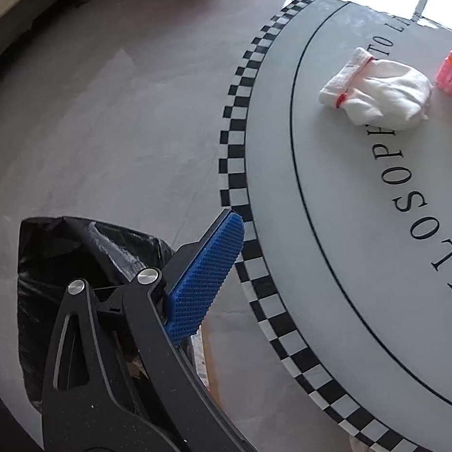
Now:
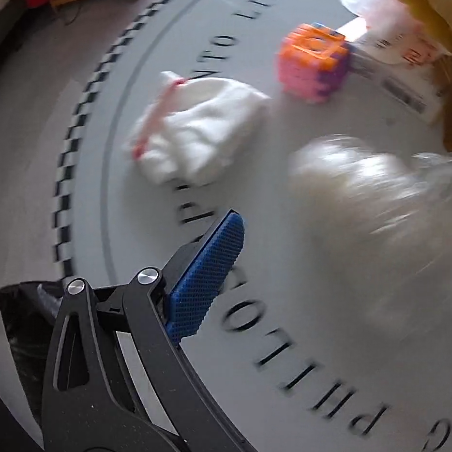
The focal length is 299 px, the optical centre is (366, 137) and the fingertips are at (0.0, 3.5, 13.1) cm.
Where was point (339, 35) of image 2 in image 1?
out of view
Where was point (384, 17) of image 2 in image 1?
out of view
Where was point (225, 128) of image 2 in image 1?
[422, 96]
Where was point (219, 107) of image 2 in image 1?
[412, 81]
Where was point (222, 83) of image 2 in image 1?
[406, 68]
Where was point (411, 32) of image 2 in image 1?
out of view
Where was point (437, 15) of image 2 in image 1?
out of view
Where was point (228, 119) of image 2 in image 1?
[421, 91]
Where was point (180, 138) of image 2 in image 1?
[389, 94]
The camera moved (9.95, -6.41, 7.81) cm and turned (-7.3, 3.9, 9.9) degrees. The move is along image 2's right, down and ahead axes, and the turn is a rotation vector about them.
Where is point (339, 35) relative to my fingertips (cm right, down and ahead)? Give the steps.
Same point in image 1: out of view, so can't triangulate
Estimated depth: about 19.5 cm
Right of the camera: about -1.9 cm
Down from the camera: about -7.0 cm
Offset = (right, down, depth) - fingertips = (-1.9, -7.0, 19.5) - (0.0, 3.5, 13.1) = (-1.9, -10.5, 6.4) cm
Between the fingers? no
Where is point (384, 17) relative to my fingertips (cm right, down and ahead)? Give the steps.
Same point in image 1: out of view, so can't triangulate
Estimated depth: about 21.1 cm
Right of the camera: about 1.4 cm
Down from the camera: about -9.0 cm
Offset = (right, down, depth) - fingertips = (1.4, -9.0, 21.1) - (0.0, 3.5, 13.1) = (1.4, -12.5, 8.0) cm
Between the fingers? no
